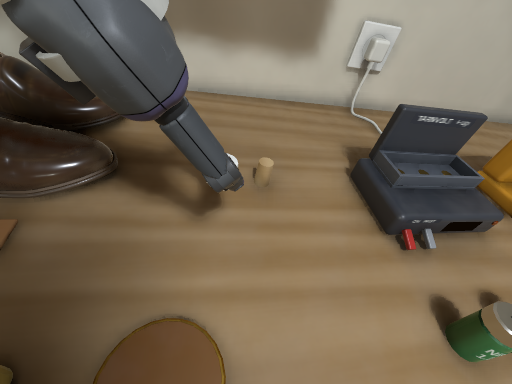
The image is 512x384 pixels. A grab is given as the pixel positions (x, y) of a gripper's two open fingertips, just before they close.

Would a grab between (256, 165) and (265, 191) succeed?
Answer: Yes

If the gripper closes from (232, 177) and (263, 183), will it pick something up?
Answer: No

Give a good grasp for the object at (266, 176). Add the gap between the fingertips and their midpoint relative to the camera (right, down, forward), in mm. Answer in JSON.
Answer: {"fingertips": [[247, 174], [277, 182]], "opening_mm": 43, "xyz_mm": [9, -19, 344]}

